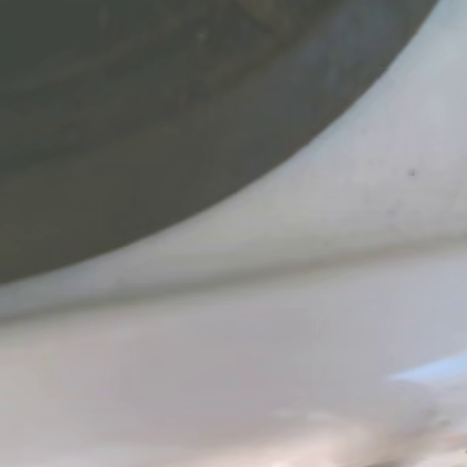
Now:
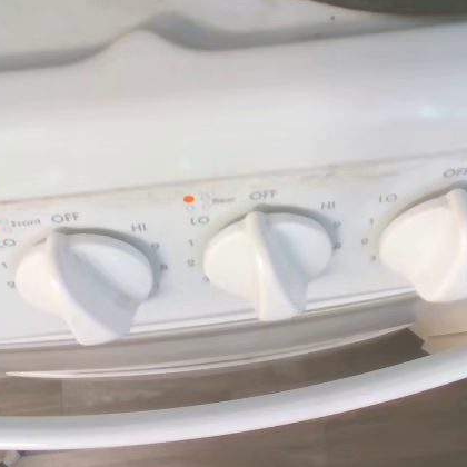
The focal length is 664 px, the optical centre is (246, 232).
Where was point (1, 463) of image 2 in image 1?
out of view
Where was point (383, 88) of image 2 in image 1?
out of view
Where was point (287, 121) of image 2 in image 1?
out of view
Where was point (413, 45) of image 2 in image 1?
out of view
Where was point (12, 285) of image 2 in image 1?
out of view
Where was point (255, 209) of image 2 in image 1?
out of view
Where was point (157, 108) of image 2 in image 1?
out of view
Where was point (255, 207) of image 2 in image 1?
out of view
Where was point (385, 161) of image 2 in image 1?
out of view
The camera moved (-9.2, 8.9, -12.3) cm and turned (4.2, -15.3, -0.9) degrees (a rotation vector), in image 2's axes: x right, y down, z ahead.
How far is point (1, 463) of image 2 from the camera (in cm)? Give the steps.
Match in image 1: out of view, so can't triangulate
Depth by eye ~ 108.8 cm
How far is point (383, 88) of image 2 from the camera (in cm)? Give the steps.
Match in image 1: out of view, so can't triangulate
Depth by eye ~ 21.2 cm
